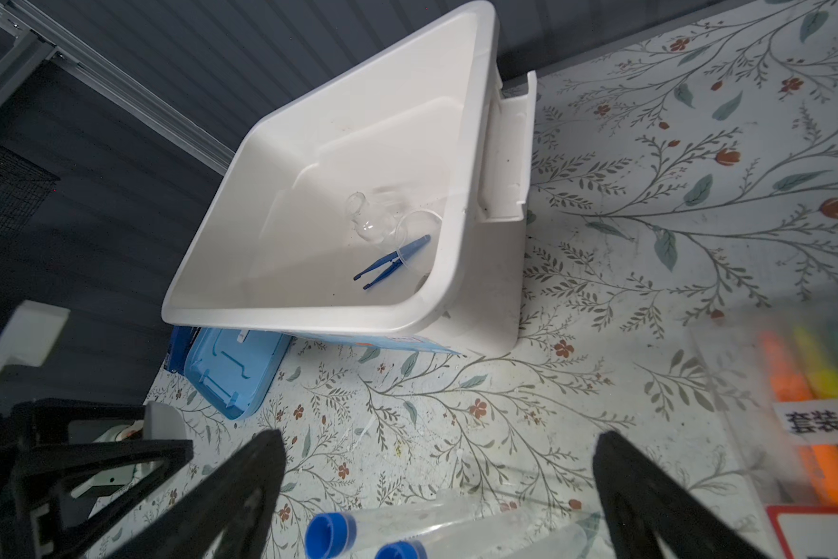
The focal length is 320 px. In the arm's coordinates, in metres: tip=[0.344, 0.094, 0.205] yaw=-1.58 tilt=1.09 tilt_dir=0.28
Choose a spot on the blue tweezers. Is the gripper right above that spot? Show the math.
Blue tweezers: pixel (413, 246)
Spot straight below the gripper: (562, 464)
Error right in the picture ≈ -0.134 m
Error up in the picture ≈ 0.226 m
Picture right, in the arm's axes = (cos(yaw), sin(yaw)) = (cos(-1.58), sin(-1.58)) = (-0.009, -1.000)
Picture up, in the arm's axes = (-sin(yaw), cos(yaw)) = (1.000, -0.009)
Move = error right · picture right + error up · picture up = -0.134 · (-0.009, -1.000) + 0.226 · (1.000, -0.009) = (0.227, 0.132) m
New position = tip + move = (0.344, 0.094) + (0.227, 0.132) = (0.571, 0.226) m
Length of the move = √(0.227² + 0.132²) = 0.263 m
Lined up (within 0.02 m)? 0.263 ≥ 0.02, so no
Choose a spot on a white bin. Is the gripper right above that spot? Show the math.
White bin: pixel (410, 132)
Spot straight below the gripper: (562, 464)
Error right in the picture ≈ -0.078 m
Error up in the picture ≈ 0.285 m
Picture right, in the arm's axes = (cos(yaw), sin(yaw)) = (cos(-1.58), sin(-1.58)) = (-0.009, -1.000)
Picture up, in the arm's axes = (-sin(yaw), cos(yaw)) = (1.000, -0.009)
Move = error right · picture right + error up · picture up = -0.078 · (-0.009, -1.000) + 0.285 · (1.000, -0.009) = (0.286, 0.075) m
New position = tip + move = (0.344, 0.094) + (0.286, 0.075) = (0.630, 0.169) m
Length of the move = √(0.286² + 0.075²) = 0.296 m
Lined up (within 0.02 m)? 0.296 ≥ 0.02, so no
